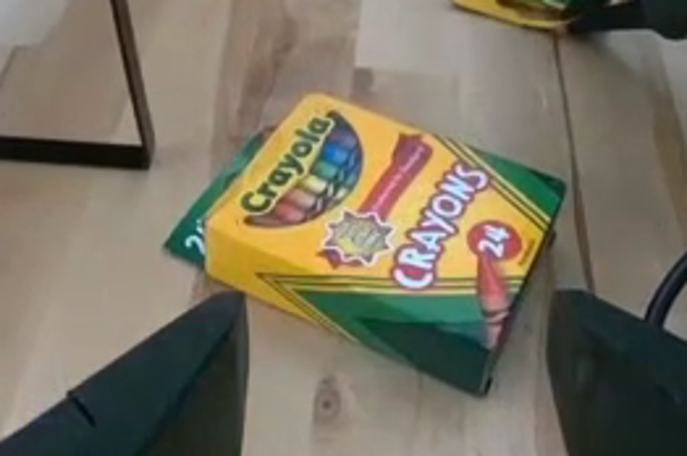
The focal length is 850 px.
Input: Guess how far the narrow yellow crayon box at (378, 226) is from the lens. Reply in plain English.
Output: The z-distance from the camera to the narrow yellow crayon box at (378, 226) is 0.264 m.
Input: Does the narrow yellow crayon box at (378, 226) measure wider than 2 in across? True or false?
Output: true
